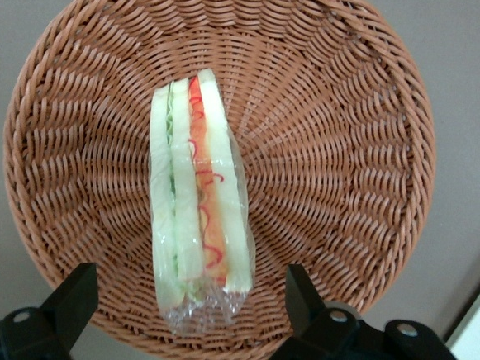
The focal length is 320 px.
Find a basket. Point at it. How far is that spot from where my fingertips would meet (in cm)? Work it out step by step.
Where the fingertips would meet: at (194, 268), depth ≈ 16.3 cm
Basket: at (328, 107), depth ≈ 24.6 cm
Forward = object depth − fingertip depth = 24.6 − 16.3 = 8.3 cm
Right of the fingertips ≈ 9.7 cm
Down from the fingertips ≈ -9.7 cm
Distance = √(forward² + right² + down²) = √(8.3² + 9.7² + (-9.7)²) = 16.0 cm
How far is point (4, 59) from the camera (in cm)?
25.6
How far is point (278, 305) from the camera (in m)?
0.27
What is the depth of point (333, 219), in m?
0.27
